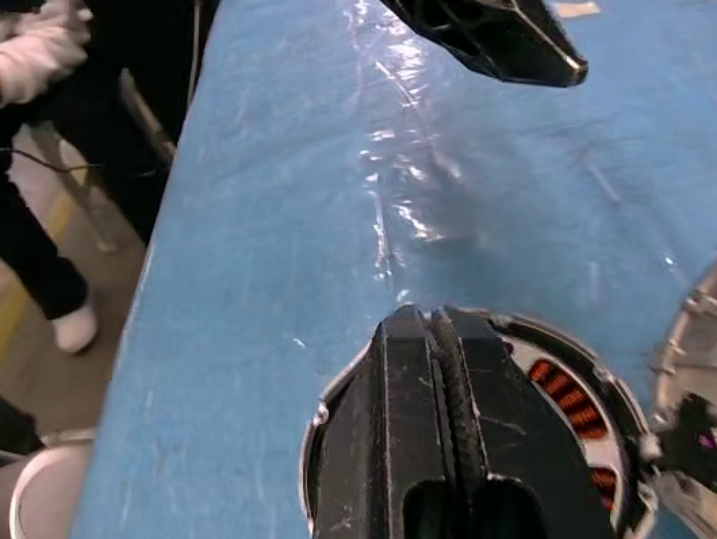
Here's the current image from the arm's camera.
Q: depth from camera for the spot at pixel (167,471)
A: About 20.5cm
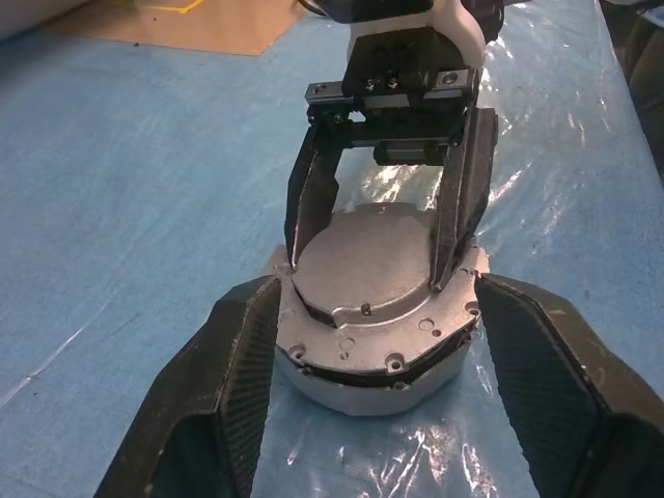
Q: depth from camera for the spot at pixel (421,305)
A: About 14.5cm
